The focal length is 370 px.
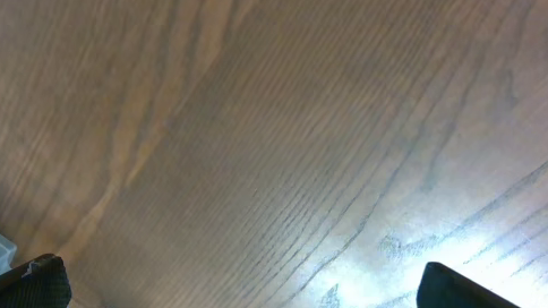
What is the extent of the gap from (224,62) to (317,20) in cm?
7.1

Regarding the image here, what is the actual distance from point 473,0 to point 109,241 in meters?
0.329

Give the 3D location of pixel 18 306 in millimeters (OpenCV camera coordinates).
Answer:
(-56, 33, 75)

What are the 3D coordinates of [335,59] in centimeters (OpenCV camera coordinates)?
(4.2, -6.5, 25.9)

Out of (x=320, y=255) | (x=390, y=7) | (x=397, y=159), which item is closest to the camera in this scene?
(x=390, y=7)

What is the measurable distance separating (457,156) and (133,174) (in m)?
0.245

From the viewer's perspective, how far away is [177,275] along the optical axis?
0.312 meters

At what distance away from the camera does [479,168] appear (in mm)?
266

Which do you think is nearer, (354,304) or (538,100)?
(538,100)

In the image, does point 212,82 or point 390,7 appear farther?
point 212,82

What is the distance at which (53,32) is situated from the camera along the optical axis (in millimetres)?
274

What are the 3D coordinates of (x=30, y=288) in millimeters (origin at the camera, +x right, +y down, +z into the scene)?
(-56, 31, 79)

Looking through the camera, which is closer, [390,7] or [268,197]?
[390,7]

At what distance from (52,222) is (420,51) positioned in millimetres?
330

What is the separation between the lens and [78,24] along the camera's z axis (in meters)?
0.271

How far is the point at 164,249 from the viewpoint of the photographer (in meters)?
0.307

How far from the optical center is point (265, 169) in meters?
0.282

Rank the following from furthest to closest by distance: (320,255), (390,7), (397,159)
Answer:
(320,255)
(397,159)
(390,7)

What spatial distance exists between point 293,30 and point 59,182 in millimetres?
234

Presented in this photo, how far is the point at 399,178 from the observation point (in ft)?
0.894

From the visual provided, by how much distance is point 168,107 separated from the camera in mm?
278

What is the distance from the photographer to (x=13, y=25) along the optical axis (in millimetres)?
276

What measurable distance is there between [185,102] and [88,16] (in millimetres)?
100
